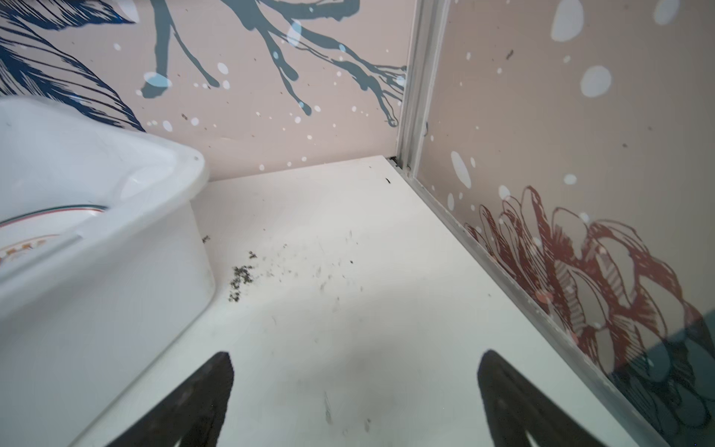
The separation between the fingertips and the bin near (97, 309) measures 16.1 cm.
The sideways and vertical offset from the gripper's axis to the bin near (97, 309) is 15.1 cm left and 2.4 cm down.
